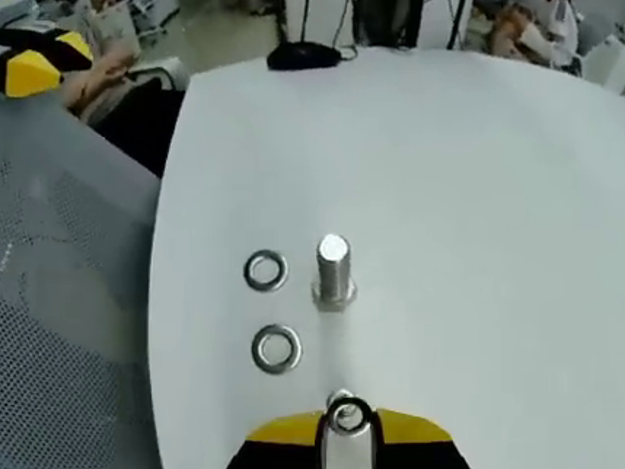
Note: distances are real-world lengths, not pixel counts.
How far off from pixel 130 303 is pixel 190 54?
10.119 feet

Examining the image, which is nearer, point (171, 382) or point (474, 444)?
point (474, 444)

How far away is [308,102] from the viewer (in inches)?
14.65

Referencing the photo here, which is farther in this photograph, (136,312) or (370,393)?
(136,312)

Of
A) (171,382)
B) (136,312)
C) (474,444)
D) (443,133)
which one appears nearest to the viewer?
(474,444)

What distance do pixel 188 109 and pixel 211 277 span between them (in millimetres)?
280

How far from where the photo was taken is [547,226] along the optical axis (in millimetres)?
254

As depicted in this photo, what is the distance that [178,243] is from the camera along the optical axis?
267mm

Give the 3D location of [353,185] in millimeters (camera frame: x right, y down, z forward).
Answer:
(38, -47, 288)

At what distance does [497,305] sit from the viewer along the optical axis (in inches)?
8.43

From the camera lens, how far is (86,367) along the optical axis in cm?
18.0

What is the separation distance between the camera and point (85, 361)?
0.594ft

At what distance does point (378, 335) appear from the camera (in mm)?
210

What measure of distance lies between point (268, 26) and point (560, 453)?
356.0cm

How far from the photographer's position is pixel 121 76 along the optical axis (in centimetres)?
73.1

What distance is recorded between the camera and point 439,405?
177 millimetres

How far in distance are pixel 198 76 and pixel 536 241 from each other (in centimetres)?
54.2

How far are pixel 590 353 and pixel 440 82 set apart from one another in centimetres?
41.0

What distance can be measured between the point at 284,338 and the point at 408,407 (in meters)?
0.10

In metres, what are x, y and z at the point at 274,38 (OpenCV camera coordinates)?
(-0.386, -1.862, 2.476)

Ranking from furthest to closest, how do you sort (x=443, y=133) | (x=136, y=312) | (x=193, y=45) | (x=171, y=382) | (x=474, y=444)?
(x=193, y=45) → (x=443, y=133) → (x=136, y=312) → (x=171, y=382) → (x=474, y=444)

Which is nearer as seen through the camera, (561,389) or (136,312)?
(561,389)

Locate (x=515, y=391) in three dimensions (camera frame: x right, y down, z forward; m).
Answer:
(0.154, 0.115, 0.175)
